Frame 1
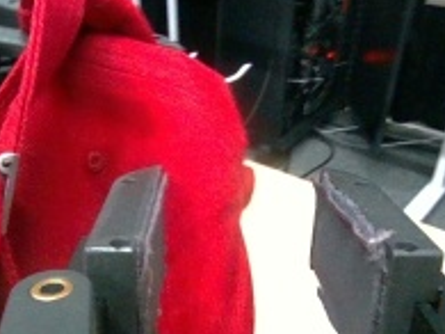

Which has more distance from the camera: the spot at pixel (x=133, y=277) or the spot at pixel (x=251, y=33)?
spot at pixel (x=251, y=33)
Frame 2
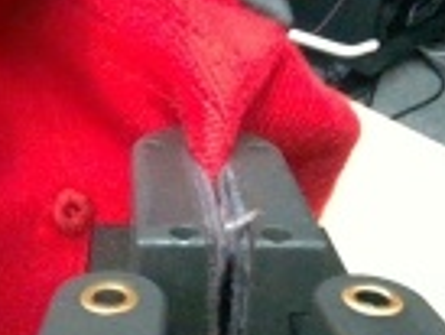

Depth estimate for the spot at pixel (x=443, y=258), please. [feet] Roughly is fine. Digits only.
2
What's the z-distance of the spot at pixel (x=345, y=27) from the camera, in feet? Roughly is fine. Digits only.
6
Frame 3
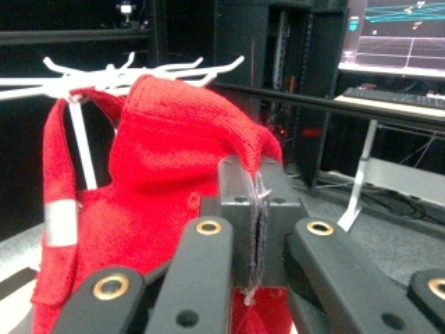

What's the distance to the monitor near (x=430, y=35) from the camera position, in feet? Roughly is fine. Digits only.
4
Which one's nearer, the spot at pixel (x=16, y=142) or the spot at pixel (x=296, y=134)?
spot at pixel (x=16, y=142)
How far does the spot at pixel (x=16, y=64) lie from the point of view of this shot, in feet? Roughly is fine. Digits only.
4
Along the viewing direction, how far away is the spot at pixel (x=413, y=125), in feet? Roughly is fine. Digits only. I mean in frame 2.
6
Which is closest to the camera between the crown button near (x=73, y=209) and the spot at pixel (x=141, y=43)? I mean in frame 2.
spot at pixel (x=141, y=43)
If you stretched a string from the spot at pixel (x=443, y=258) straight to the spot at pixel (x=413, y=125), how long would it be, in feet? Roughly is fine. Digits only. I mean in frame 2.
5
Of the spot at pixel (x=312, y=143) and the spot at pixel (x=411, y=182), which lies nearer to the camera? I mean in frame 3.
spot at pixel (x=411, y=182)
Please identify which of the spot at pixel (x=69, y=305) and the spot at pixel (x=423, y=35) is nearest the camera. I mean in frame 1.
spot at pixel (x=69, y=305)
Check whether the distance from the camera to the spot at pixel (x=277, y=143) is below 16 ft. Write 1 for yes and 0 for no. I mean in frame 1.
1
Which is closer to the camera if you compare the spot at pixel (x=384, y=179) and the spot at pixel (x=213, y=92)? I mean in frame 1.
spot at pixel (x=213, y=92)
